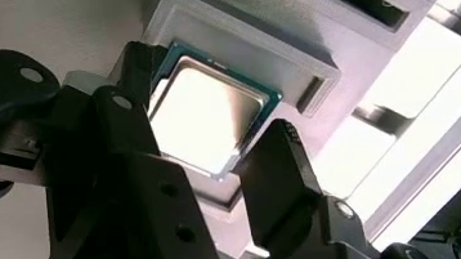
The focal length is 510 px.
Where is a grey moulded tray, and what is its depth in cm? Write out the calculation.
Pixel: (301, 71)
Edge pixels: (154, 9), (330, 89)
Size in pixels = sqrt((330 - 154)^2 + (89 - 9)^2) = 193 px
Actual size: about 5.7 cm
Depth = focal length * actual size / size in pixels = 510 * 5.7 / 193 = 15.1 cm
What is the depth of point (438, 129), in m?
0.181
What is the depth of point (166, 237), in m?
0.077
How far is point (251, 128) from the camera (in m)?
0.159
